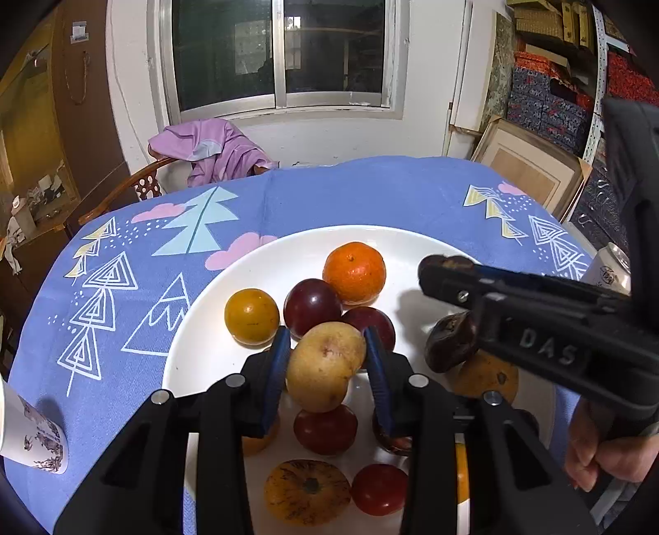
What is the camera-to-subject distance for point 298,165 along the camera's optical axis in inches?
45.86

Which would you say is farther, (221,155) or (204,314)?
(221,155)

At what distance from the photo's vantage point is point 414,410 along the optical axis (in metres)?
0.068

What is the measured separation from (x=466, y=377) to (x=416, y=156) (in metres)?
1.370

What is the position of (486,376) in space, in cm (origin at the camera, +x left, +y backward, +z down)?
(-9.3, -11.5, 6.1)

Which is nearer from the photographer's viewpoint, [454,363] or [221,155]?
[454,363]

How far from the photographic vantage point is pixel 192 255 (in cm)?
24.4

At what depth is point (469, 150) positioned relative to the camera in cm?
119.8

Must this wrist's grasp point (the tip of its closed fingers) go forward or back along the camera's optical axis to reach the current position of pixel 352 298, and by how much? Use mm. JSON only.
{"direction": "forward", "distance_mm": 48}

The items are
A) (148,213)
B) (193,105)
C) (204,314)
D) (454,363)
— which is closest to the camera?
(454,363)

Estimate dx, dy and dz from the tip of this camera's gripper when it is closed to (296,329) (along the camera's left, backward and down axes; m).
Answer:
(0.018, -0.028, 0.002)

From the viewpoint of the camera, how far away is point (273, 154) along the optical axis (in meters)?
1.103

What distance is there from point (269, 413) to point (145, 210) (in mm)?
386

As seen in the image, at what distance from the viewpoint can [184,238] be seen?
0.264 metres

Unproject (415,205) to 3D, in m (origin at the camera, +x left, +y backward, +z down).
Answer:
(-0.120, -0.316, -0.088)

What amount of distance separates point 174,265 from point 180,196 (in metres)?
0.170

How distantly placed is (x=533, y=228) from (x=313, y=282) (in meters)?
0.370

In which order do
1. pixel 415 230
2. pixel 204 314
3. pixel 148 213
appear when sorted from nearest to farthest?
pixel 204 314
pixel 415 230
pixel 148 213

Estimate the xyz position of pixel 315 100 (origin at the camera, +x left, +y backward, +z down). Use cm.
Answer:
(5.0, -104.4, -84.1)

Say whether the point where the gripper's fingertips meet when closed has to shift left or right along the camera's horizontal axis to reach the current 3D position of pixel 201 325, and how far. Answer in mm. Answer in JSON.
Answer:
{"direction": "left", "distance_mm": 84}

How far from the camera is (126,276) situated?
0.223 metres

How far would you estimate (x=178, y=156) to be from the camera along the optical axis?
28.94 inches

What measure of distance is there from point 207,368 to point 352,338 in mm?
103

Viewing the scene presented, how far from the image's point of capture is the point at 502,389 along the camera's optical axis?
110 millimetres

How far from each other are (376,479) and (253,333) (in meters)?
0.112

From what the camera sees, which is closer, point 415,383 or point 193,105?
point 415,383

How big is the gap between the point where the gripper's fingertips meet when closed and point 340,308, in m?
0.035
